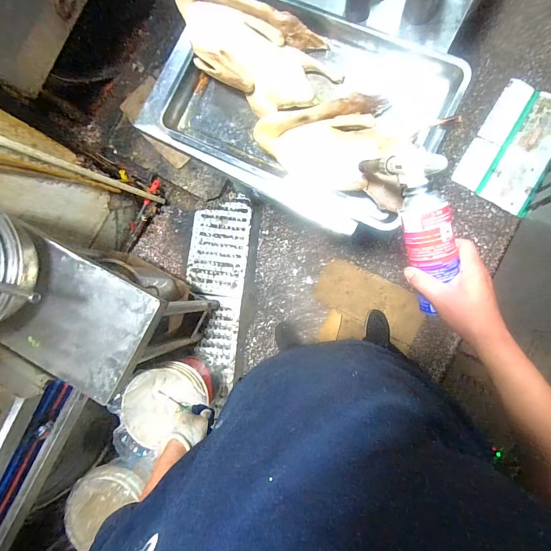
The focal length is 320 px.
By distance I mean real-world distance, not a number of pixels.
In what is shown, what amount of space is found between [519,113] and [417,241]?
1452 mm

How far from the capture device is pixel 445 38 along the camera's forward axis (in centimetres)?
67.5

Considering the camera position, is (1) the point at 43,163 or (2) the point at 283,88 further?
(1) the point at 43,163

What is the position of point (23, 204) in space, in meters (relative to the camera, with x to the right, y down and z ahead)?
(-0.846, -0.243, 1.144)

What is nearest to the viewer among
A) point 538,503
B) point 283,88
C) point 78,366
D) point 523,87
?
point 538,503

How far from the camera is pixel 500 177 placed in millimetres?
1319

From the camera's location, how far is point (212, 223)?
156.6cm

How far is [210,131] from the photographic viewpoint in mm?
762

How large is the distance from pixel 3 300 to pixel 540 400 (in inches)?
41.54

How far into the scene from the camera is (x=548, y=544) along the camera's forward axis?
29.7cm

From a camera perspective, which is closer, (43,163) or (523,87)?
(43,163)

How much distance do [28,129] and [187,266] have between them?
75.1cm

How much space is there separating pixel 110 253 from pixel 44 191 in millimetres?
320

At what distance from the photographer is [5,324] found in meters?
0.90

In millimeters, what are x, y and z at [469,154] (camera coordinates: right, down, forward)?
(901, -560, 1371)

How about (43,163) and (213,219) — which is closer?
(43,163)

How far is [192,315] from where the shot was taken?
132.8 centimetres

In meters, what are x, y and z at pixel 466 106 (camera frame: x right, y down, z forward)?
(0.911, -0.805, 1.407)

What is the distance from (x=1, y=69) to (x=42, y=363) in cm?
123.0

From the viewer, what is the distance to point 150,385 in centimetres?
129.4

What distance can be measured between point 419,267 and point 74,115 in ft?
6.15

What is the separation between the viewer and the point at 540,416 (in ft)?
1.10

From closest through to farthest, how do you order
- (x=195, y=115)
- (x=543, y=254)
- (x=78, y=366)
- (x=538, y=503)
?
(x=538, y=503) → (x=195, y=115) → (x=78, y=366) → (x=543, y=254)
